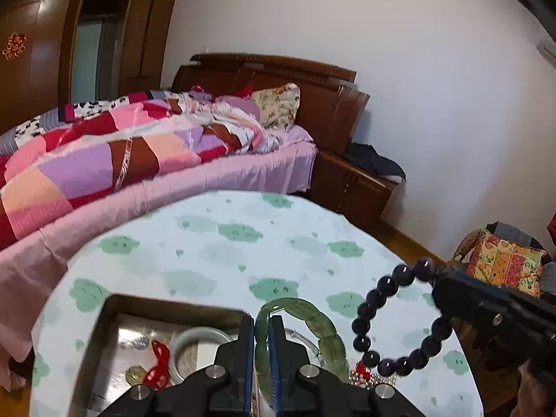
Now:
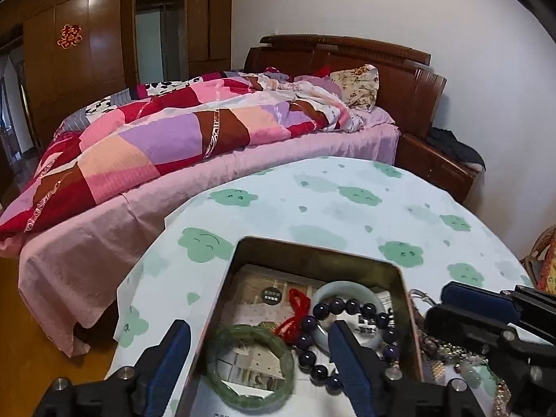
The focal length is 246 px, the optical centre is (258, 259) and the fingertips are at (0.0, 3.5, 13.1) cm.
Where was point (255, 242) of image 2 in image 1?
[120, 298]
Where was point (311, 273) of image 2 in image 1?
[176, 319]
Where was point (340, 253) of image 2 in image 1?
[194, 305]
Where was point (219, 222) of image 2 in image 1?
[104, 271]
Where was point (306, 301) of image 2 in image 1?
[166, 350]
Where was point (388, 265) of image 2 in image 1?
[239, 312]
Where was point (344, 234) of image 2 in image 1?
[216, 276]
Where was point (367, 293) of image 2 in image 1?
[221, 336]
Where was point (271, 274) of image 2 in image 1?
[141, 321]
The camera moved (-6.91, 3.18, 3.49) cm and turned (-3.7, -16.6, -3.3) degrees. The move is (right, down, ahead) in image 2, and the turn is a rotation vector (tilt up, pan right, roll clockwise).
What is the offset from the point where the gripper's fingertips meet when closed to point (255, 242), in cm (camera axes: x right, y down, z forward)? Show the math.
Same point in image 1: (120, 298)
Lens distortion: too large to triangulate
Depth ≈ 21.6 cm
Right of the camera = (x - centre x) × depth / focal length = (255 - 258) × 21.6 / 246 = -0.3 cm
Down from the camera = (y - centre y) × depth / focal length = (242 - 259) × 21.6 / 246 = -1.5 cm
From the fingertips = (right, down, depth) - fingertips = (-0.3, -1.5, 21.6) - (0.0, 3.5, 13.1) = (-0.3, -5.0, 8.5) cm
Between the fingers? no
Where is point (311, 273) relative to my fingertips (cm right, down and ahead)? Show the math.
Same point in image 1: (176, 319)
Lens distortion: too large to triangulate
Depth ≈ 22.7 cm
Right of the camera = (x - centre x) × depth / focal length = (311 - 258) × 22.7 / 246 = 4.9 cm
Down from the camera = (y - centre y) × depth / focal length = (273 - 259) × 22.7 / 246 = 1.3 cm
From the fingertips = (right, down, depth) - fingertips = (4.9, 1.3, 22.7) - (0.0, 3.5, 13.1) = (4.9, -2.2, 9.6) cm
Between the fingers? no
